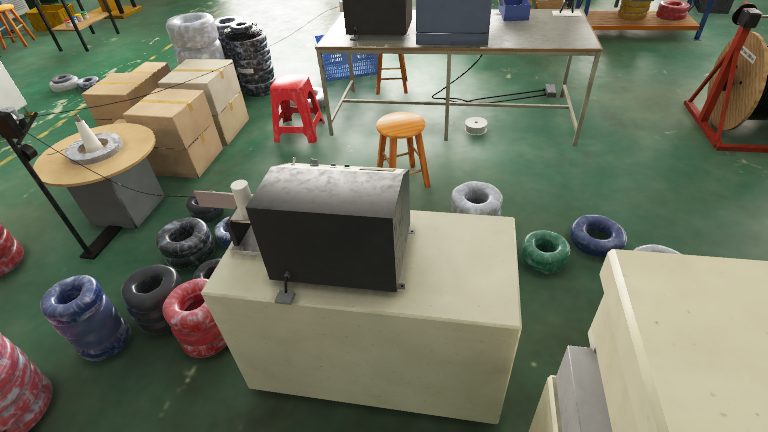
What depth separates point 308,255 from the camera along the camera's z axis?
4.819 feet

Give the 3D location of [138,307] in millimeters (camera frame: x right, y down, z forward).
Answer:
(-1187, 442, 2155)

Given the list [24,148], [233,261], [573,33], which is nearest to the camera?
[233,261]

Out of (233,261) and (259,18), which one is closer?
(233,261)

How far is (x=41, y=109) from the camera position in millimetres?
4455

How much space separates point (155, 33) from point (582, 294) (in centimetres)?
628.5

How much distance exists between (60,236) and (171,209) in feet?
2.31

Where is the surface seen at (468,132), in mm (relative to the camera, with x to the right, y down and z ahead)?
(692, -683, 3648)

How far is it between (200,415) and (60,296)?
2.821ft

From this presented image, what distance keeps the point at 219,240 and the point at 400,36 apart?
6.405 feet

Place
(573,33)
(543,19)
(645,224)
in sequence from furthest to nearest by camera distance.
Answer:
1. (543,19)
2. (573,33)
3. (645,224)

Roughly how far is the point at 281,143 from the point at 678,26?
4.40m

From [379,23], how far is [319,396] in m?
2.58

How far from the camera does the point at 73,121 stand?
4.21 meters

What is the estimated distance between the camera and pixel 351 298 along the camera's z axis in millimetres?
1525

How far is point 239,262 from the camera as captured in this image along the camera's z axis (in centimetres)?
168.6

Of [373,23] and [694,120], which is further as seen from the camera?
[694,120]

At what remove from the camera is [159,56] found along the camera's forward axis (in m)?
5.39

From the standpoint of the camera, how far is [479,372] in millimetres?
1605

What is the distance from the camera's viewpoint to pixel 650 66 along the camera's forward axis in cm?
440.9

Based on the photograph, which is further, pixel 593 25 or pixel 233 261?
pixel 593 25

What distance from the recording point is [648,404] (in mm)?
624

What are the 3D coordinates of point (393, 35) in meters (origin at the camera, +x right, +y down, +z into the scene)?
(0.071, -1.350, 3.335)
